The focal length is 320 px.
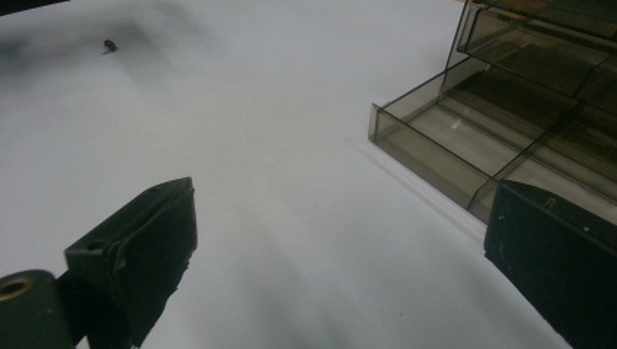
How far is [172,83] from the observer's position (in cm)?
28.4

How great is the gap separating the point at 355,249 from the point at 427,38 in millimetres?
254

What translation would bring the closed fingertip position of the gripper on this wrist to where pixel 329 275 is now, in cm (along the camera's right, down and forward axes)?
(0.2, 4.3, 4.2)

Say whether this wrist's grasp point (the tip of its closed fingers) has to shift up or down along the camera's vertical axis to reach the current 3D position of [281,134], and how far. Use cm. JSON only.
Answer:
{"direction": "up", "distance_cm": 3.5}

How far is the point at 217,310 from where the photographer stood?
0.476ft

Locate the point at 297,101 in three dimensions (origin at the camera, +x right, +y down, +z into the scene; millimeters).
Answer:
(-8, -59, 256)

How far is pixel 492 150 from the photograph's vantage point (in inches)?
8.13

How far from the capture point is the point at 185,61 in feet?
1.02

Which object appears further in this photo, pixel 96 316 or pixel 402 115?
pixel 402 115

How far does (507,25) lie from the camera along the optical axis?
19.3cm

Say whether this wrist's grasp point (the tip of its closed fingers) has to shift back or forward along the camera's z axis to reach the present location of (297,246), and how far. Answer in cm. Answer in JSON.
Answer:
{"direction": "forward", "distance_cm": 5.3}

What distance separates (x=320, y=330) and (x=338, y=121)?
5.75 inches

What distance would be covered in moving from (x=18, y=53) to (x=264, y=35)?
279mm

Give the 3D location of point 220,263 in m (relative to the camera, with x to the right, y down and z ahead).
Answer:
(-0.045, 0.046, 0.161)

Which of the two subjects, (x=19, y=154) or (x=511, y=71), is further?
(x=19, y=154)

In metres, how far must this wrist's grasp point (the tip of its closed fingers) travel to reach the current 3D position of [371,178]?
0.09

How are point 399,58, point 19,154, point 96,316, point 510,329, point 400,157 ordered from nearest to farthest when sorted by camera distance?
point 96,316 → point 510,329 → point 400,157 → point 19,154 → point 399,58

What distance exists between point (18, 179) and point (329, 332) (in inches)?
9.00

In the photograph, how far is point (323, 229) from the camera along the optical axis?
6.78 inches

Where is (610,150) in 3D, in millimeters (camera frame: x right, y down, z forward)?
(189, -15, 196)

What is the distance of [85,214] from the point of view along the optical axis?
18.8 cm

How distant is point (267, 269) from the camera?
0.517 ft

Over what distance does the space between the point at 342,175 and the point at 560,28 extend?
0.14 metres

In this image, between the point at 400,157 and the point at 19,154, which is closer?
the point at 400,157

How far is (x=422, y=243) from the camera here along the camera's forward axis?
16.3cm

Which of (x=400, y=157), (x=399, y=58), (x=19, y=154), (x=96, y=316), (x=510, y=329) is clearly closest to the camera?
(x=96, y=316)

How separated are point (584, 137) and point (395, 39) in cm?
18.5
